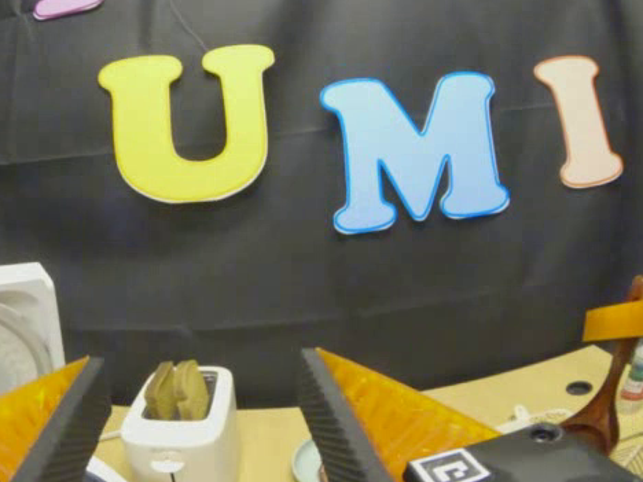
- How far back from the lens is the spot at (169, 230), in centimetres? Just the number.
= 82.3
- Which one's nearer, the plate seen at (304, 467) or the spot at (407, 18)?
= plate seen at (304, 467)
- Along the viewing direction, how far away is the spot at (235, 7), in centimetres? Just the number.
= 77.6
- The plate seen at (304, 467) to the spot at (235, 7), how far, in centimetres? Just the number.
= 97.5
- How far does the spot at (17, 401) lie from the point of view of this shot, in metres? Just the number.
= 0.102
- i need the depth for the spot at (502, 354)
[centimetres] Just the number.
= 91.5
